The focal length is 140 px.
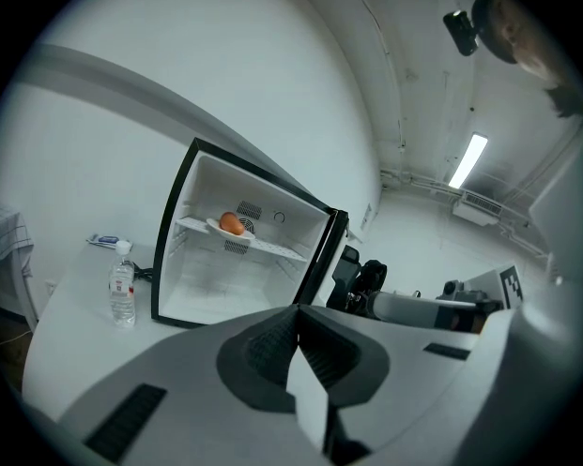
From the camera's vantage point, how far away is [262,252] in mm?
580

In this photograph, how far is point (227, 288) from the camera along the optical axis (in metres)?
0.524

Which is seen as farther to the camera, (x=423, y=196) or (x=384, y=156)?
(x=423, y=196)

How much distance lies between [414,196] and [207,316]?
13.373 feet

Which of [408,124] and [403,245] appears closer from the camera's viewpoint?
[408,124]

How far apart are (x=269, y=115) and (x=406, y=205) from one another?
3512mm

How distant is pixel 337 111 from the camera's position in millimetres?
1076

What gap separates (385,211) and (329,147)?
2.731 metres

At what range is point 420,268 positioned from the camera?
2.351 metres

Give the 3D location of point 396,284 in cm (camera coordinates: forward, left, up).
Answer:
(258.6, -231.7, -114.1)

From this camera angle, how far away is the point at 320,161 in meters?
1.159

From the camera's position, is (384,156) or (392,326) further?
(384,156)

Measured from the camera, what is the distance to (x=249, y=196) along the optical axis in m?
0.506

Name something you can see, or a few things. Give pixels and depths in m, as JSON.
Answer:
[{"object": "plate", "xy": [242, 237], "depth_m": 0.319}]

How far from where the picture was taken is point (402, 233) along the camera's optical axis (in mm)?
2732

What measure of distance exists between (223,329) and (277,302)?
0.472 m

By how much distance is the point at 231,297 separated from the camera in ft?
1.610

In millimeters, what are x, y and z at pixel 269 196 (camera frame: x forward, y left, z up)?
(429, 67, 113)
